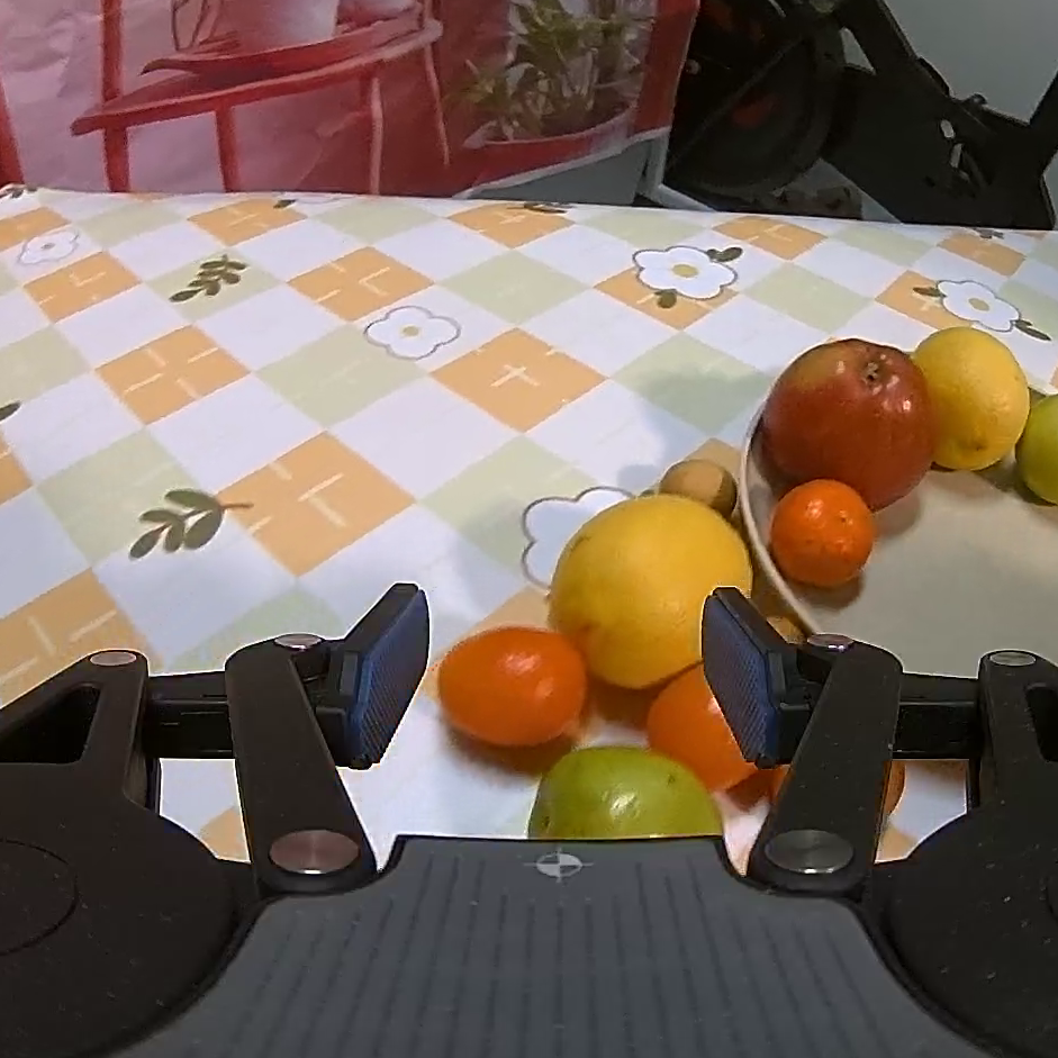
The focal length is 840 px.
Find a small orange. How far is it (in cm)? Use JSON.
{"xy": [824, 531], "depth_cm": 26.6}
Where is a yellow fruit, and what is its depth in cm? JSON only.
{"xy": [636, 577], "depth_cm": 22.5}
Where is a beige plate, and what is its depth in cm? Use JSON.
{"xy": [974, 567], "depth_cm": 28.9}
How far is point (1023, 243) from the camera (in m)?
0.536
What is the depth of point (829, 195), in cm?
141.1
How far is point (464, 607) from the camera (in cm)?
26.9
